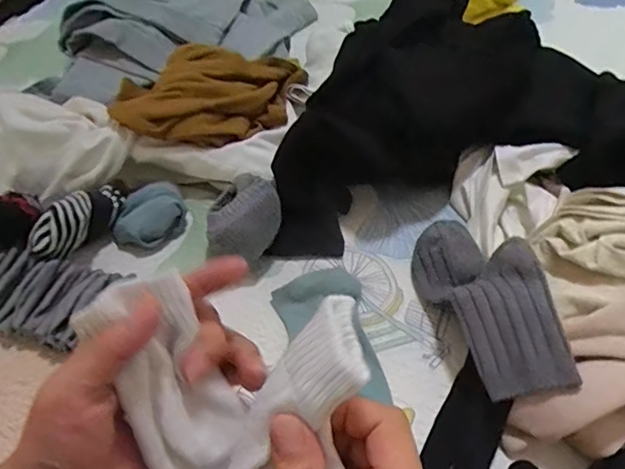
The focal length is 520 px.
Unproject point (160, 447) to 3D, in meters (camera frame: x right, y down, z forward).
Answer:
(-0.087, 0.122, 0.297)

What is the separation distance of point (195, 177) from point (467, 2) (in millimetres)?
559

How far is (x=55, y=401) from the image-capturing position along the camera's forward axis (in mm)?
265

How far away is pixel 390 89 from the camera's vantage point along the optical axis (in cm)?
63.2

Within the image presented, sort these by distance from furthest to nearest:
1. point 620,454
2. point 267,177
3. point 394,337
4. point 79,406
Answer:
point 267,177 > point 394,337 > point 620,454 > point 79,406

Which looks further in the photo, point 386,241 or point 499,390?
point 386,241

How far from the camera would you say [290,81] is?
2.349 feet

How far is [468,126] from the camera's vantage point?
0.646 metres

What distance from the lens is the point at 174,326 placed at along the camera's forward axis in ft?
1.018

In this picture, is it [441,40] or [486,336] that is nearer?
[486,336]

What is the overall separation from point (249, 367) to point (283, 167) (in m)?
0.326

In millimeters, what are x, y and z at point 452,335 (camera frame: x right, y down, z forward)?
(142, 102, 523)

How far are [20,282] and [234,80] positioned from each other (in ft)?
1.138

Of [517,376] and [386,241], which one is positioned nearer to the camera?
[517,376]

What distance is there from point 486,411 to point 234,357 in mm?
250

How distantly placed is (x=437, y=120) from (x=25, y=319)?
51.7 centimetres

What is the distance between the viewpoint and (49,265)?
0.563m

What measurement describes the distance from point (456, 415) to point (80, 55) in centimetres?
66.1

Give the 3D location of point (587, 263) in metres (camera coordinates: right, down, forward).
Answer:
(0.248, 0.026, 0.465)

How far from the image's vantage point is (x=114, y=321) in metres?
0.282

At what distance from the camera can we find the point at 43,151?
2.041ft

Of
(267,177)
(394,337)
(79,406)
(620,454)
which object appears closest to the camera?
(79,406)

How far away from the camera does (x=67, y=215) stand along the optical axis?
1.817 feet
